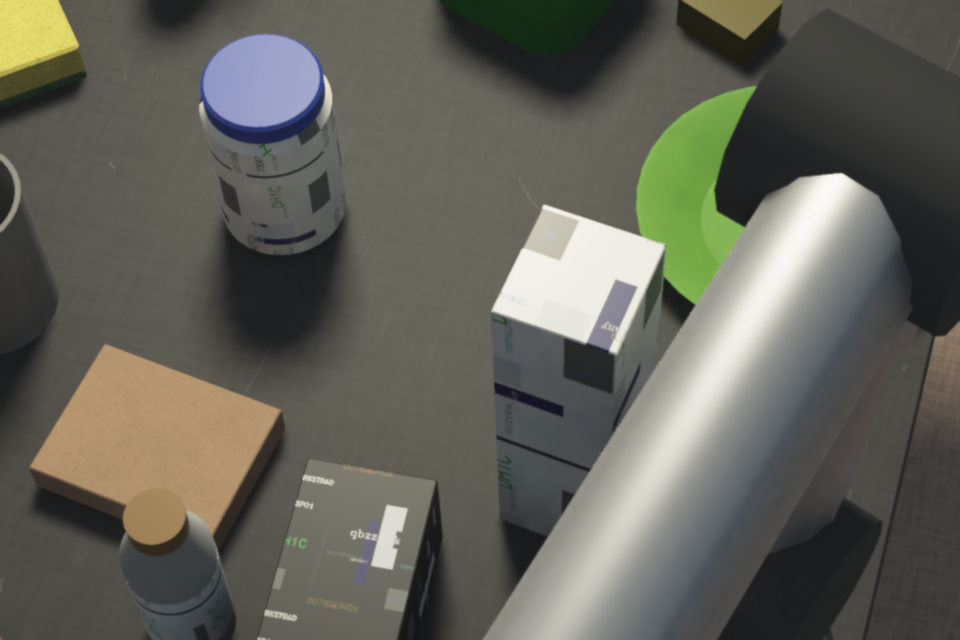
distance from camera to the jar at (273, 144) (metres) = 1.136
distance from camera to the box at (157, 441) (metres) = 1.139
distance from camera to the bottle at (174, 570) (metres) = 1.012
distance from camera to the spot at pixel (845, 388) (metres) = 0.754
